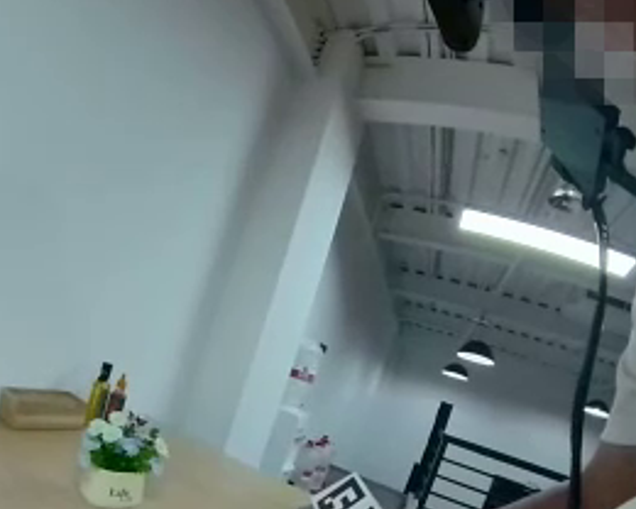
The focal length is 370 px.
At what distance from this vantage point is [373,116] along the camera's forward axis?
2150mm

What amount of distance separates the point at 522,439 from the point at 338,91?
4.299 m

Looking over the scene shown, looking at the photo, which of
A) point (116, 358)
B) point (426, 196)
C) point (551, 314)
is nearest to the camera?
point (116, 358)

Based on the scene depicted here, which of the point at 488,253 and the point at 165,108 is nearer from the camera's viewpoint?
the point at 165,108

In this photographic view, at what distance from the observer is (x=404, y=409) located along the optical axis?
424.5cm

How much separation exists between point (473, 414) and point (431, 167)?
3.000 meters

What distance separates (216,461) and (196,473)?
0.536ft

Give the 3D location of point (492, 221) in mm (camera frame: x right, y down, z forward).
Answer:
(1039, -226, 2264)

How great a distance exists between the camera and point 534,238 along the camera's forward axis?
88.07 inches

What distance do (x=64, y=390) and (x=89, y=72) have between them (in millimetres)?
914

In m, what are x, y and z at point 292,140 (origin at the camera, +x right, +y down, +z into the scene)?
(-0.109, -0.534, 1.788)

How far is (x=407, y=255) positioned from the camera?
166.06 inches

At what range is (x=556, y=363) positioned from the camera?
4.210 metres

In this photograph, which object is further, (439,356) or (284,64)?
(439,356)

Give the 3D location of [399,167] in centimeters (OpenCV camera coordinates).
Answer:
(64.5, -68.9, 306.6)

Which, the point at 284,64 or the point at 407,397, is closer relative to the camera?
the point at 284,64

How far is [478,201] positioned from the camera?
3155mm

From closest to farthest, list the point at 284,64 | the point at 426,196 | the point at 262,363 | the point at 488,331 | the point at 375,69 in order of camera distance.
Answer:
the point at 262,363 → the point at 284,64 → the point at 375,69 → the point at 426,196 → the point at 488,331

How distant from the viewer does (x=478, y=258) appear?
12.280 feet

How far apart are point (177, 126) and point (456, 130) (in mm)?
1934

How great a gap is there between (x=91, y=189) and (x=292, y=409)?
1.604 meters

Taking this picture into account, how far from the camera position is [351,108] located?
2.021 meters

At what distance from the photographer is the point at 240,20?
145.4 cm
